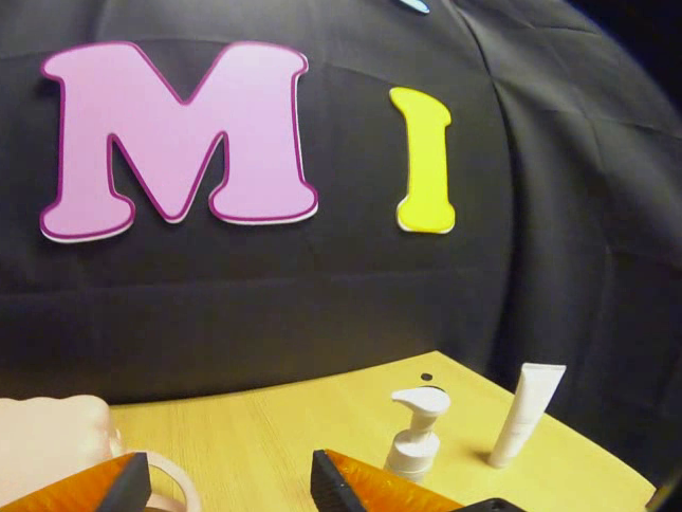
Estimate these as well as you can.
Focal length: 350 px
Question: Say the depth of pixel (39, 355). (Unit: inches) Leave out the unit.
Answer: 12.2

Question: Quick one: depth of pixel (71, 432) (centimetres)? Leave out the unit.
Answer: 16.9

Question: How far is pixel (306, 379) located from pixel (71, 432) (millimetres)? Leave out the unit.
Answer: 433

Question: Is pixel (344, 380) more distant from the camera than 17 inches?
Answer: Yes.

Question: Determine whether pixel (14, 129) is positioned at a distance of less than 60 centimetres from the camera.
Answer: Yes.

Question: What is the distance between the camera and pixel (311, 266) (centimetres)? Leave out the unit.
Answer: 48.7

